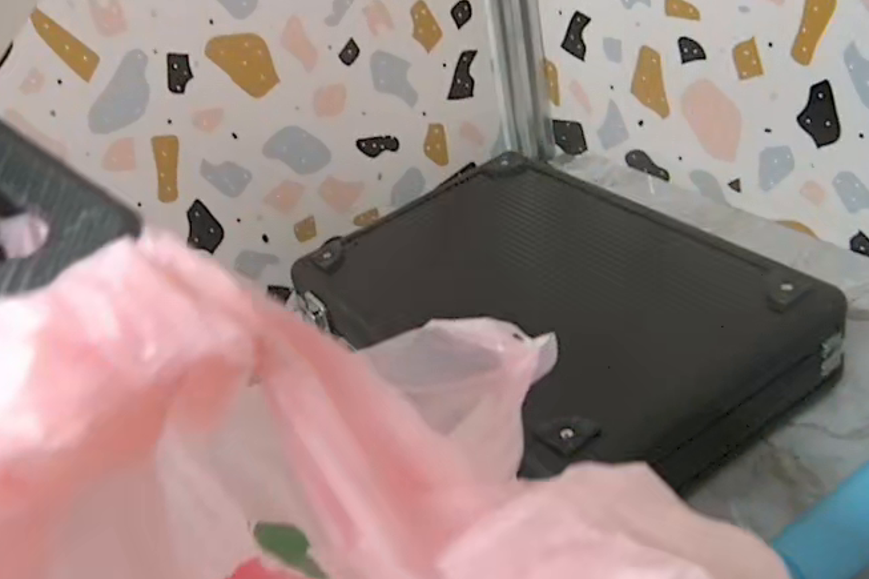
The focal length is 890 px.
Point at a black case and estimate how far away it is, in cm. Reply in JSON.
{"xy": [699, 334], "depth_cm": 47.2}
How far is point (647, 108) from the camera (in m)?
0.73
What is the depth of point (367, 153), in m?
0.78
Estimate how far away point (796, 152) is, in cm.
62.5
